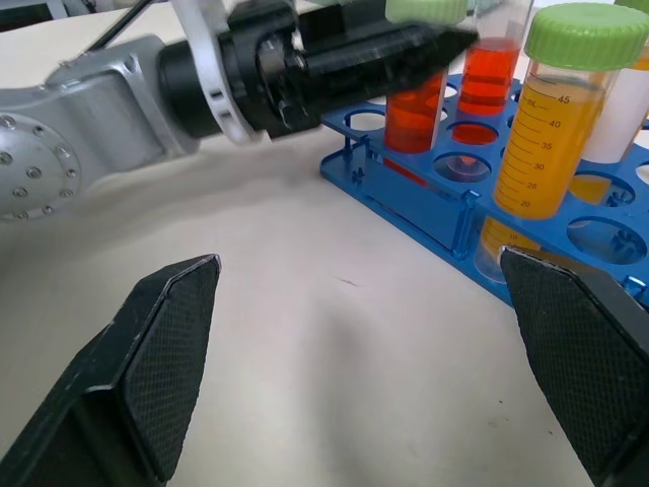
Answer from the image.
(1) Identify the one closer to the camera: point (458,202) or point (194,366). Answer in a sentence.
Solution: Of the two, point (458,202) and point (194,366), the one nearest the camera is point (194,366).
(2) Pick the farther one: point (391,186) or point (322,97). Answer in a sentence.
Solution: Given point (391,186) and point (322,97), the farther one from the lens is point (391,186).
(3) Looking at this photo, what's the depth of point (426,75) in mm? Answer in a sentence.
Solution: The distance between the camera and point (426,75) comes out to 171 millimetres.
